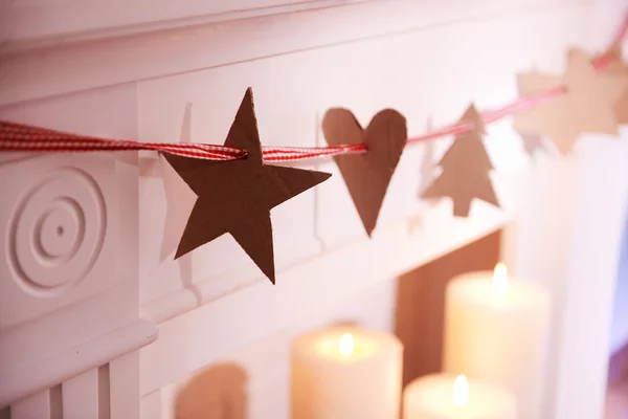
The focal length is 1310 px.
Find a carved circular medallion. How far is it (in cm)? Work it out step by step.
Location: (57, 232)
Edges: (34, 293), (79, 169)
Span in the image = √((79 - 34)² + (293 - 169)²) = 132 px
Physical span ≈ 7.3 cm
Distance from the camera = focal length · physical span / span in the image = 1310 · 7.3 / 132 = 72.4 cm
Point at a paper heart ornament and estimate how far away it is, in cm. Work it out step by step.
Location: (369, 162)
Edges: (350, 111), (369, 235)
Span in the image = √((369 - 350)² + (235 - 111)²) = 125 px
Physical span ≈ 8.3 cm
Distance from the camera = focal length · physical span / span in the image = 1310 · 8.3 / 125 = 87.0 cm
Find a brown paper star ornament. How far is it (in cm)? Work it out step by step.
Location: (239, 193)
Edges: (230, 233), (249, 88)
Span in the image = √((249 - 230)² + (233 - 88)²) = 146 px
Physical span ≈ 8.5 cm
Distance from the camera = focal length · physical span / span in the image = 1310 · 8.5 / 146 = 76.3 cm
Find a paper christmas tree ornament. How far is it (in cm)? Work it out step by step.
Location: (465, 169)
Edges: (456, 216), (474, 107)
Span in the image = √((474 - 456)² + (216 - 107)²) = 110 px
Physical span ≈ 8.2 cm
Distance from the camera = focal length · physical span / span in the image = 1310 · 8.2 / 110 = 97.7 cm
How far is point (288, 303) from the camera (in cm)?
90.8
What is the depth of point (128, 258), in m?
0.766
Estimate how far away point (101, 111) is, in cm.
72.7
